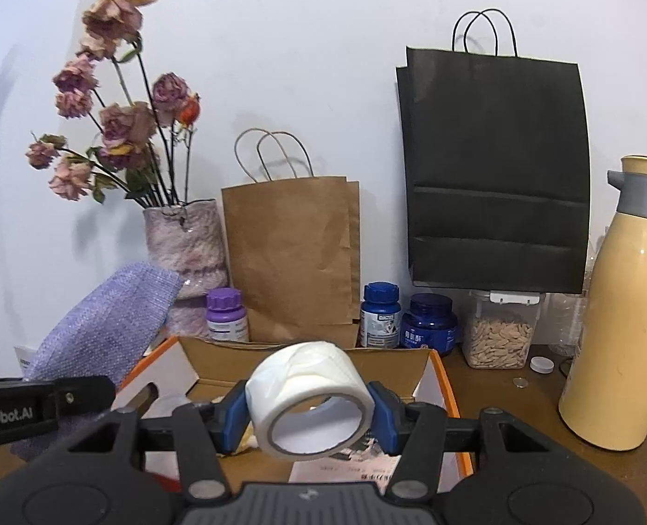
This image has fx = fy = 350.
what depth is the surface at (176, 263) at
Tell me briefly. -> In this image, the depth of the surface at (176, 263) is roughly 18.9 inches.
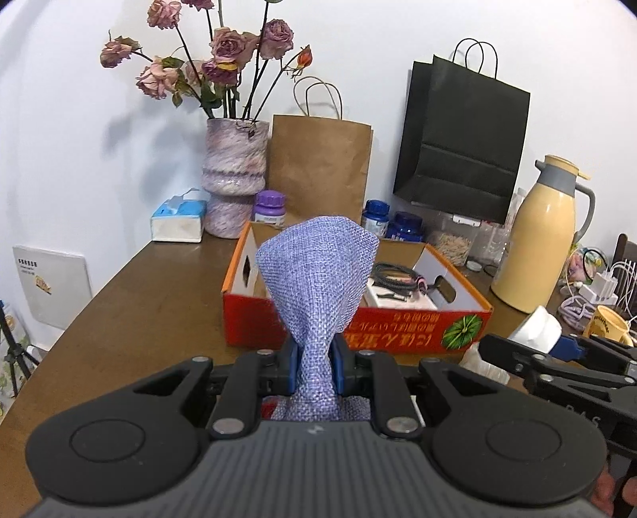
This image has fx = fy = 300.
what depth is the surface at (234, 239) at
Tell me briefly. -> In this image, the depth of the surface at (234, 239) is roughly 23.0 inches.
